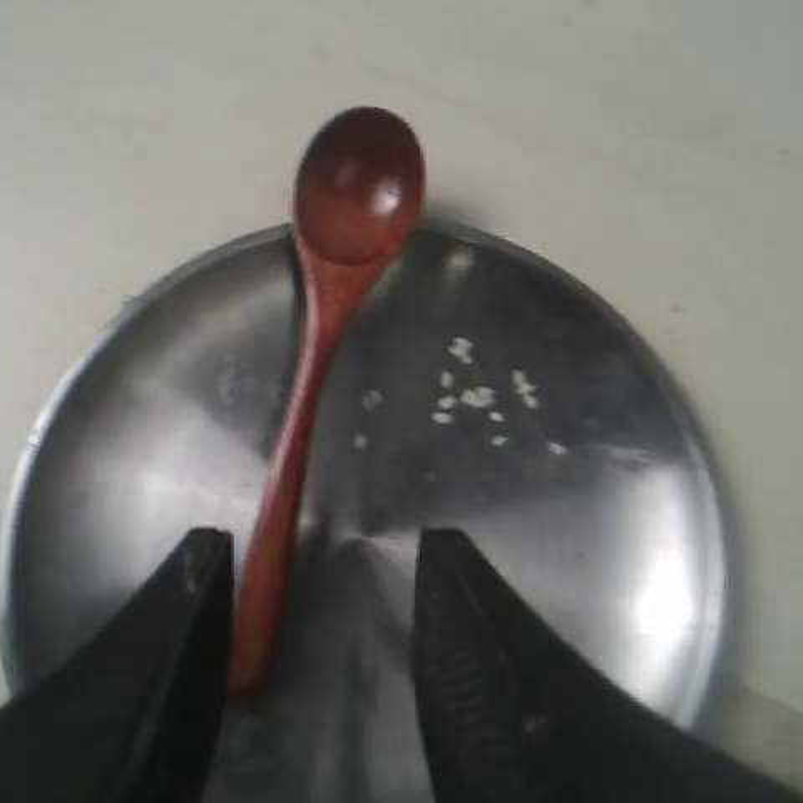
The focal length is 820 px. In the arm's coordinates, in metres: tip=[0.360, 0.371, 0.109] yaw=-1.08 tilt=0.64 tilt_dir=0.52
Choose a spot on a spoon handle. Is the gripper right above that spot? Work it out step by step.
Spoon handle: pixel (265, 572)
Where the gripper would land: (327, 599)
Gap right in the image ≈ -0.016 m
Gap up in the image ≈ 0.006 m
Image right, in the arm's axes = (cos(yaw), sin(yaw)) = (cos(-1.08), sin(-1.08)) = (0.471, -0.882)
Image up, in the arm's axes = (-sin(yaw), cos(yaw)) = (0.882, 0.471)
Move = gap right * image right + gap up * image up = -0.016 * (0.471, -0.882) + 0.006 * (0.882, 0.471) = (-0.002, 0.017) m
Goal = tip + move = (0.360, 0.371) + (-0.002, 0.017) = (0.358, 0.388) m
Length of the move = sqrt((-0.002)^2 + 0.017^2) = 0.017 m
Lined up (within 0.02 m)? 0.017 < 0.02, so yes
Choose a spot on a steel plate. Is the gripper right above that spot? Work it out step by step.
Steel plate: pixel (496, 405)
Where the gripper would land: (327, 599)
Gap right in the image ≈ 0.052 m
Gap up in the image ≈ 0.059 m
Image right, in the arm's axes = (cos(yaw), sin(yaw)) = (cos(-1.08), sin(-1.08)) = (0.471, -0.882)
Image up, in the arm's axes = (-sin(yaw), cos(yaw)) = (0.882, 0.471)
Move = gap right * image right + gap up * image up = 0.052 * (0.471, -0.882) + 0.059 * (0.882, 0.471) = (0.077, -0.018) m
Goal = tip + move = (0.360, 0.371) + (0.077, -0.018) = (0.437, 0.353) m
Length of the move = sqrt(0.077^2 + (-0.018)^2) = 0.079 m
Lined up (within 0.02 m)? 0.079 >= 0.02, so no
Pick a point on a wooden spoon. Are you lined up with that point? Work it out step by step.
Wooden spoon: pixel (358, 193)
Where the gripper would land: (327, 599)
Gap right in the image ≈ 0.008 m
Gap up in the image ≈ 0.117 m
Image right, in the arm's axes = (cos(yaw), sin(yaw)) = (cos(-1.08), sin(-1.08)) = (0.471, -0.882)
Image up, in the arm's axes = (-sin(yaw), cos(yaw)) = (0.882, 0.471)
Move = gap right * image right + gap up * image up = 0.008 * (0.471, -0.882) + 0.117 * (0.882, 0.471) = (0.107, 0.048) m
Goal = tip + move = (0.360, 0.371) + (0.107, 0.048) = (0.467, 0.419) m
Length of the move = sqrt(0.107^2 + 0.048^2) = 0.117 m
Lined up (within 0.02 m)? 0.117 >= 0.02, so no
